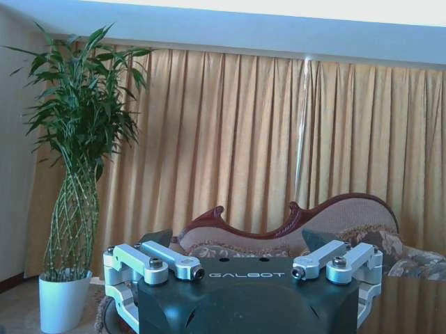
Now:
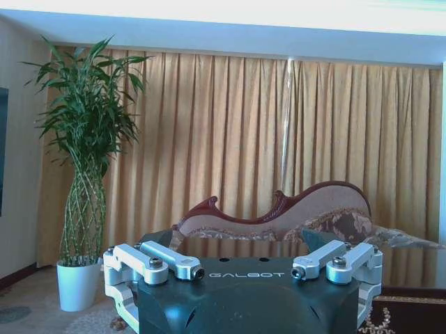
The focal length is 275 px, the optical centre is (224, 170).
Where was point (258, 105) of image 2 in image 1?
[271, 107]
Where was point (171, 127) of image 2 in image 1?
[176, 129]
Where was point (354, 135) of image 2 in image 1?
[376, 143]
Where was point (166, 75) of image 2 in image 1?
[173, 73]
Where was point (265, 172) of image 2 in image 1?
[278, 180]
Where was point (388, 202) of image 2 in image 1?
[414, 218]
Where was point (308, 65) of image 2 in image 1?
[327, 65]
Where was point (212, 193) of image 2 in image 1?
[218, 203]
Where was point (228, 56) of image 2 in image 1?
[240, 54]
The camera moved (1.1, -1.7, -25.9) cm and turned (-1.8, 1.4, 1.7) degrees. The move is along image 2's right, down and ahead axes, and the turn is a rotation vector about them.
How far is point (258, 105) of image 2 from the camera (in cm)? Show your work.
Same point in image 1: (271, 107)
Lens distortion: small
Without the rotation = (271, 107) rotated by (1.8, -1.4, -1.7) degrees = (262, 97)
Disparity in y = 97 - 105 = -8 px, too small to triangulate
Estimated depth ~ 292.6 cm
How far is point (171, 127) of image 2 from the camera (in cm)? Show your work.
Same point in image 1: (176, 129)
Lens distortion: small
Without the rotation = (176, 129) rotated by (1.8, -1.4, -1.7) degrees = (167, 121)
Disparity in y = 121 - 127 = -6 px, too small to triangulate
Estimated depth ~ 288.9 cm
